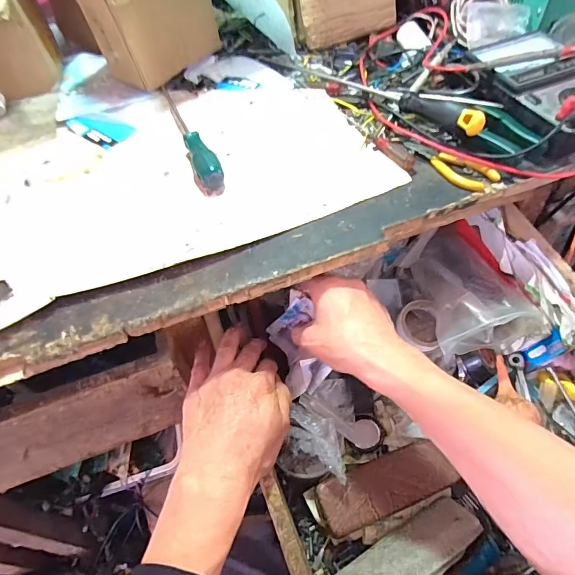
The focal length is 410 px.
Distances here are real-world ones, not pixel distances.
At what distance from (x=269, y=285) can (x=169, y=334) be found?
5.97 inches

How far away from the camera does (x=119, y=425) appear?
45.3 centimetres

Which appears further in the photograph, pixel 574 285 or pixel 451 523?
pixel 574 285

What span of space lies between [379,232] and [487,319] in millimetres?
159

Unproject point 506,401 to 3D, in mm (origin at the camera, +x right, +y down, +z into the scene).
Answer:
(237, 123, 439)

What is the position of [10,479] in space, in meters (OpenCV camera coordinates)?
(-0.311, 0.216, 0.457)

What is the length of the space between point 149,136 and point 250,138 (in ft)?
0.44

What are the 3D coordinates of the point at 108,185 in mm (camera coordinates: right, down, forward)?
(-208, -118, 471)

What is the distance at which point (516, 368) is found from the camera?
1.591ft

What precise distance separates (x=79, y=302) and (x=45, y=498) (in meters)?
0.62

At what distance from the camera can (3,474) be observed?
1.455 ft

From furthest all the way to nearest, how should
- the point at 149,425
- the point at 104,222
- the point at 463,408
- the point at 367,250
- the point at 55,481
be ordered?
the point at 55,481, the point at 149,425, the point at 104,222, the point at 367,250, the point at 463,408

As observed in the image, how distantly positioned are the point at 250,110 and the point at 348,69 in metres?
0.14

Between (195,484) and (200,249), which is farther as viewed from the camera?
(200,249)

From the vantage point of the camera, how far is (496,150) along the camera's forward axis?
41.9cm

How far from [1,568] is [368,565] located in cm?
86.1

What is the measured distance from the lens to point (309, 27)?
55.8cm

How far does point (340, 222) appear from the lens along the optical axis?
1.288ft

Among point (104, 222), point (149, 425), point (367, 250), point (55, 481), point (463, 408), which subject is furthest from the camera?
point (55, 481)

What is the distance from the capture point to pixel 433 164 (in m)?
0.43

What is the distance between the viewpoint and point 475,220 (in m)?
0.52

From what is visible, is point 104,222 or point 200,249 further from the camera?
point 104,222

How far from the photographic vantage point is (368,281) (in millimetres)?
496
